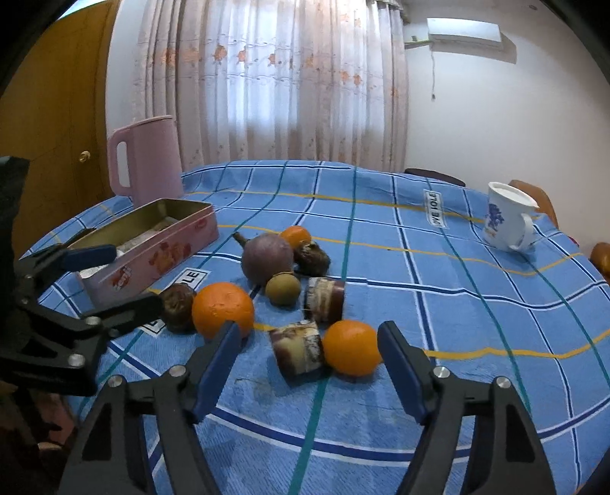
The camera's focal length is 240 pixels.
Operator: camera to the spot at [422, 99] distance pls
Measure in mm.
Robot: The z-distance from the camera to the spot at [422, 99] is 1807 mm.
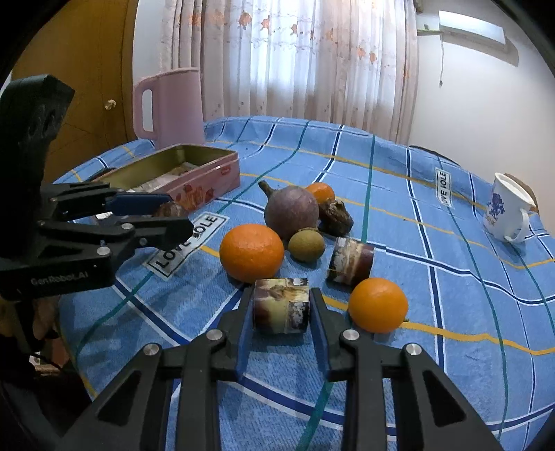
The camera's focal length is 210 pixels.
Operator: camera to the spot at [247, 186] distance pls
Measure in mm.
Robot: The z-distance from the camera to the spot at [247, 186] is 282 mm.
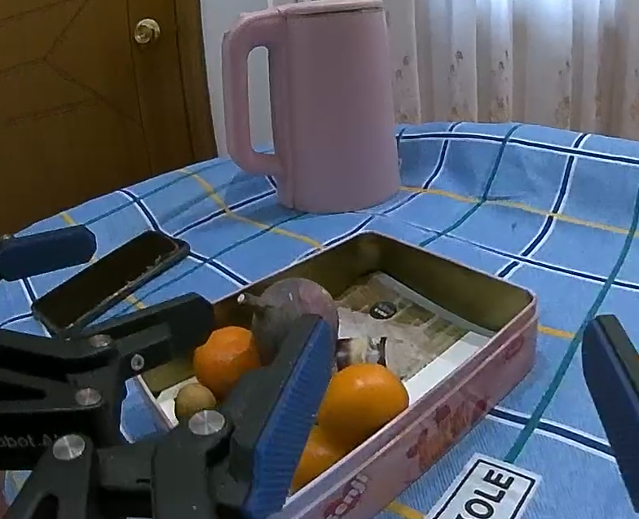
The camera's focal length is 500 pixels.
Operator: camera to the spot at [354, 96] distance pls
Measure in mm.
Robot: The z-distance from the camera to the spot at [354, 96] is 476 mm.
